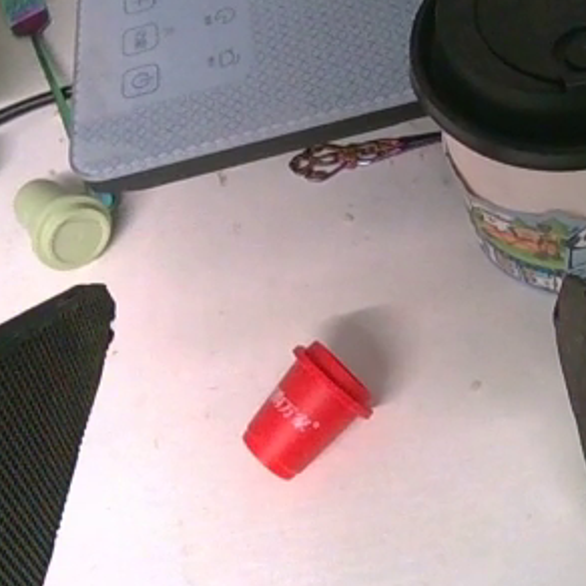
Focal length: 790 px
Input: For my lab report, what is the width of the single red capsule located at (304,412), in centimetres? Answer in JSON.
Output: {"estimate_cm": 2.8}
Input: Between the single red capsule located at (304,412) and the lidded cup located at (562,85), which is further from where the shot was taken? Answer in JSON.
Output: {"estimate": "single red capsule"}
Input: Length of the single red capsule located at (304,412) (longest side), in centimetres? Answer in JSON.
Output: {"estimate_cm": 4.5}
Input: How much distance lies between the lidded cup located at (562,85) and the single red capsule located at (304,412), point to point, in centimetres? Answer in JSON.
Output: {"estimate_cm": 14.2}
